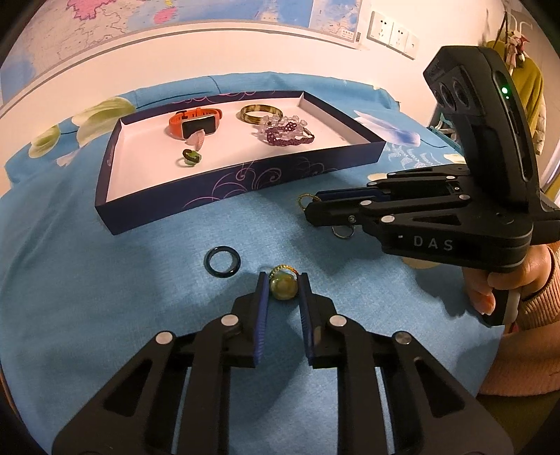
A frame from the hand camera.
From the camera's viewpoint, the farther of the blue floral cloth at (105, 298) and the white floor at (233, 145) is the white floor.
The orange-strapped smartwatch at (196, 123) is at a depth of 0.211 m.
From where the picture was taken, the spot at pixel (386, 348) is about 0.065 m away.
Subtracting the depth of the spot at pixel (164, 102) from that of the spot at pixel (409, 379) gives -0.232 m.
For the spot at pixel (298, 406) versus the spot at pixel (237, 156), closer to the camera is the spot at pixel (298, 406).
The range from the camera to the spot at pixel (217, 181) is 0.152 m.
